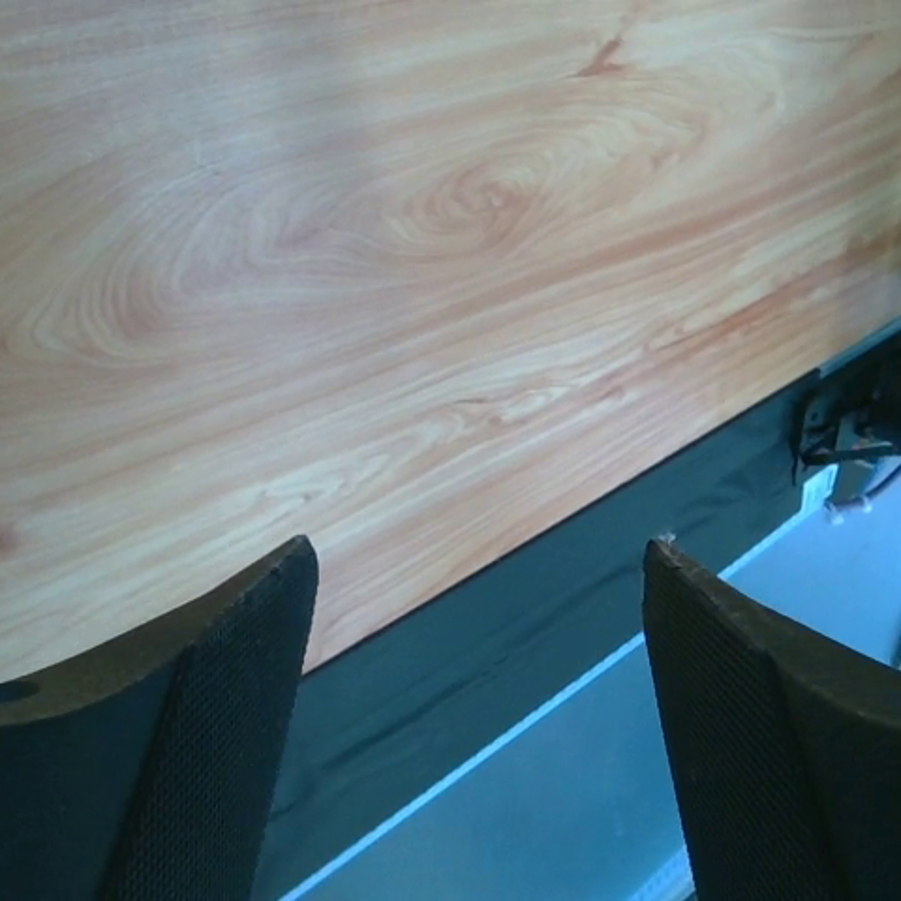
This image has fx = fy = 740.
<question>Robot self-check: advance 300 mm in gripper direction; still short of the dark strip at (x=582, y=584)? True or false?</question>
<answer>false</answer>
